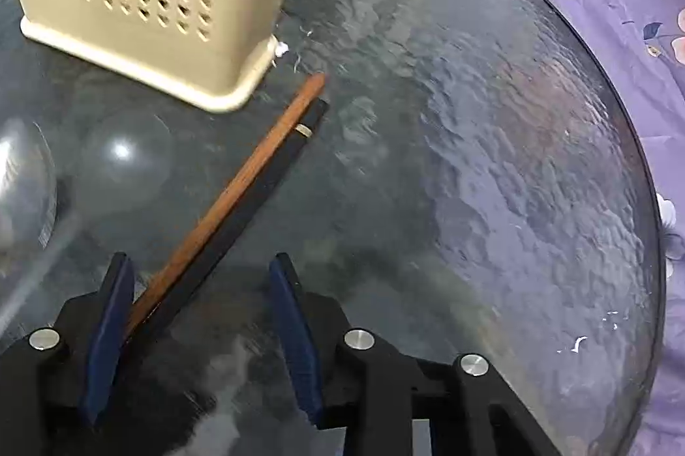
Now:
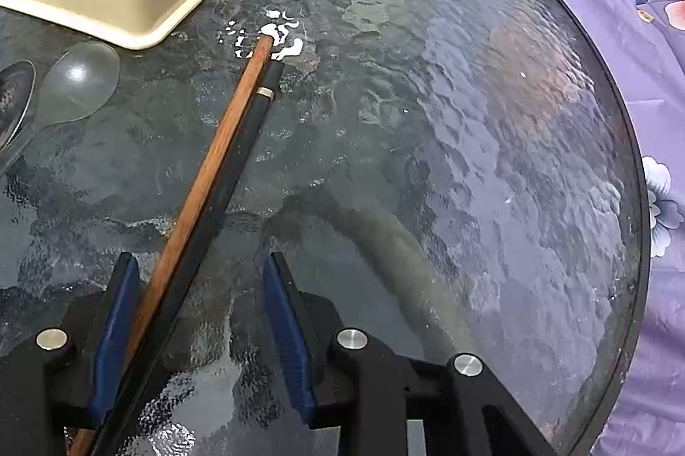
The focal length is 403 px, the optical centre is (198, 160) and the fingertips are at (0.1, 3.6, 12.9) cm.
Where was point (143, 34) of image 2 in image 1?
[225, 94]
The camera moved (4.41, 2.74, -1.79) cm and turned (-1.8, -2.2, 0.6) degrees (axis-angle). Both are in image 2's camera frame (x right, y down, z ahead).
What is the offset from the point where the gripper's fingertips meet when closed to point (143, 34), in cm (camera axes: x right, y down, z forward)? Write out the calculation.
In image 1: (225, 94)
Lens distortion: small
Corrected for the turn = (225, 94) rotated by (1.8, 2.2, -0.6) degrees = (240, 80)
Parallax in x = 240 - 143 = 97 px
Pixels from centre = 240 - 198 = 42 px
Depth = (focal length * move right - pixels from centre * move ahead) / parallax = (403 * 4.41 - 42 * (-1.79)) / 97 = (1777.23 - (-75.18)) / 97 = 1852.41 / 97 = 19.1 cm
Right of the camera: about -2.7 cm
Down from the camera: about -6.3 cm
From the fingertips = (right, down, depth) - fingertips = (-2.7, -6.3, 19.1) - (0.1, 3.6, 12.9) = (-2.8, -9.9, 6.2) cm
Between the fingers? no
